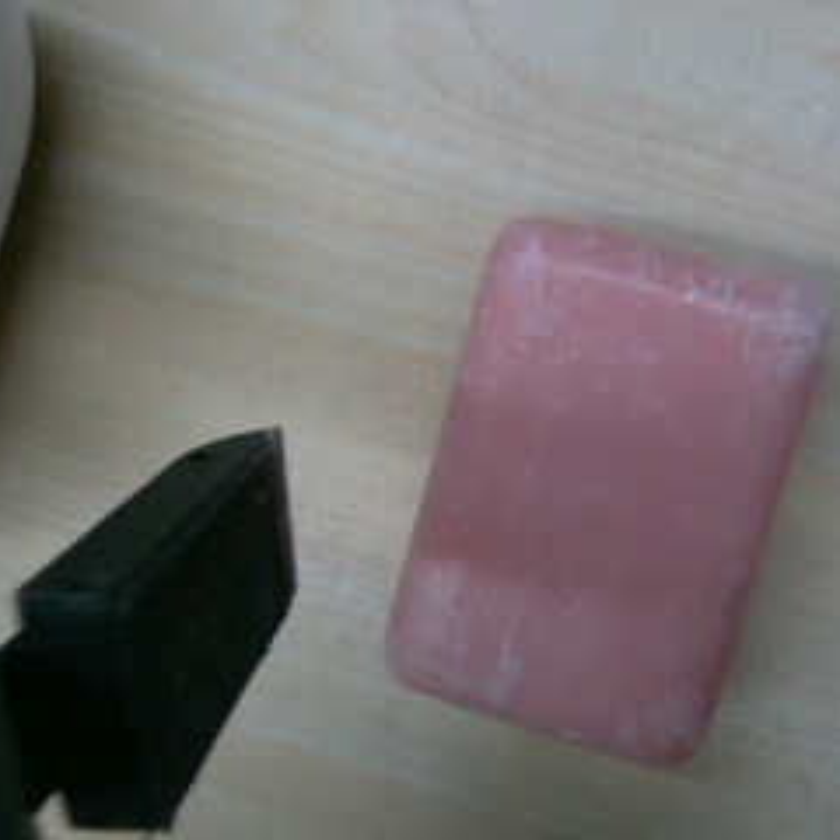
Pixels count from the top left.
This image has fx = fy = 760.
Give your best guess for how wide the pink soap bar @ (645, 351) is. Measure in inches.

Approximately 1.9 in.

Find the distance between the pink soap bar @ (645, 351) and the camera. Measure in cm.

Roughly 11.0 cm.

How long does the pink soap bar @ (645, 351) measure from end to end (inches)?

I'd say 2.9 in.

